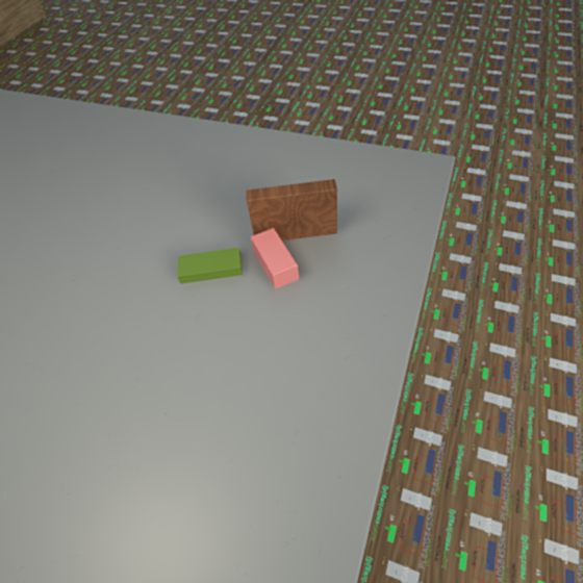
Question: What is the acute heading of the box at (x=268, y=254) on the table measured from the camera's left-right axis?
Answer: 65 degrees.

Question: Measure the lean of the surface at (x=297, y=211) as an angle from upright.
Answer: 0 degrees.

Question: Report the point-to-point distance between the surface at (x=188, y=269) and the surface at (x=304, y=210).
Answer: 0.157m.

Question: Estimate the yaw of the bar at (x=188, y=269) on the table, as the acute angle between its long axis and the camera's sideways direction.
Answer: 7 degrees.

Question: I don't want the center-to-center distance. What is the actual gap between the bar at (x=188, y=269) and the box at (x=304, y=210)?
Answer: 0.024m.

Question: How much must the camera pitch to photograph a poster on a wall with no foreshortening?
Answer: 53 degrees.

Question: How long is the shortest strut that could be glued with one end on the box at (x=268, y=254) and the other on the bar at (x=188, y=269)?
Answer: 0.017m.

